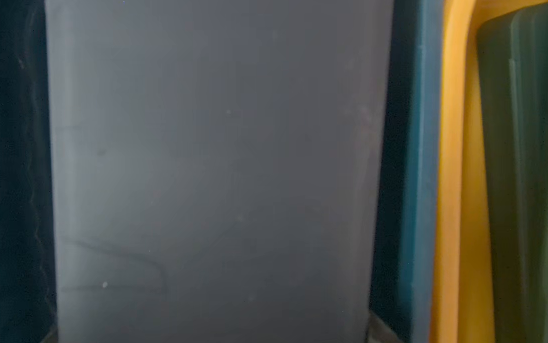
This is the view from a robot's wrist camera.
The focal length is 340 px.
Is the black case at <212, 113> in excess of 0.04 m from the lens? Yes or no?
yes
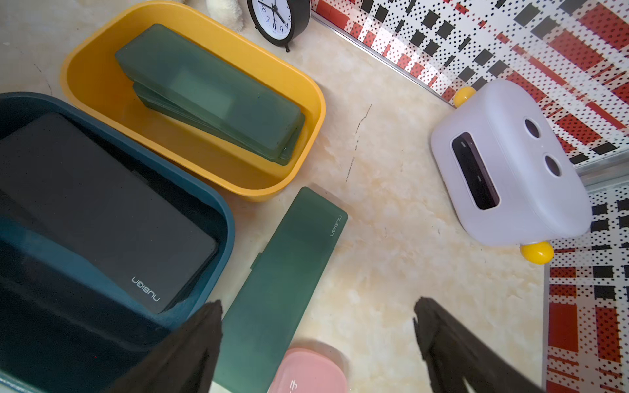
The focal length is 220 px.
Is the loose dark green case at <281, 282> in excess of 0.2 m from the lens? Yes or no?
yes
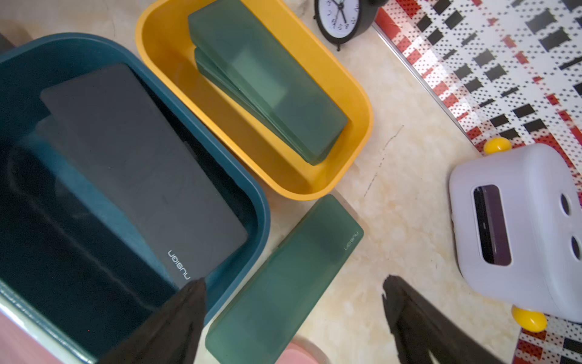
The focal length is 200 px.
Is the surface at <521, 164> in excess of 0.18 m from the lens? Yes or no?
yes
